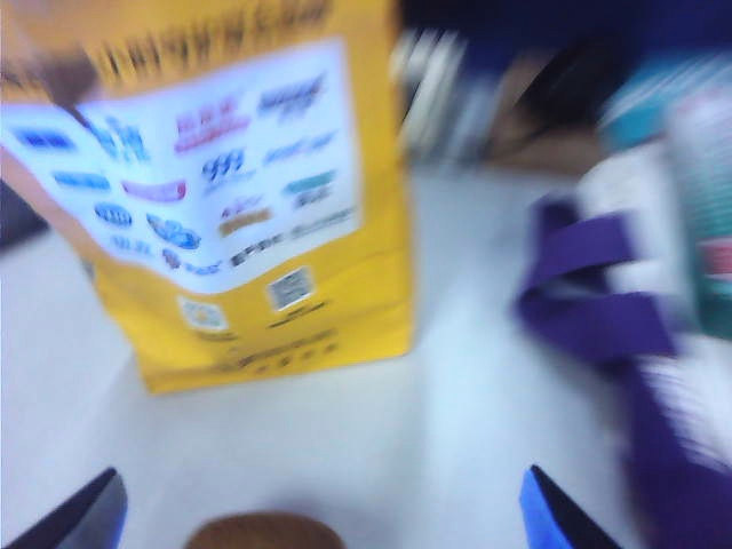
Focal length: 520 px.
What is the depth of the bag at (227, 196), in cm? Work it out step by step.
Physical span ≈ 14.6 cm
Edges: (22, 196), (405, 196)
Span in the image = 405 - 22 = 383 px
Distance from the camera = focal length * physical span / span in the image = 520 * 14.6 / 383 = 19.8 cm
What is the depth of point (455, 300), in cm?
34.3
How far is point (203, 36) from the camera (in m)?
0.143
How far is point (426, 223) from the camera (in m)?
0.399
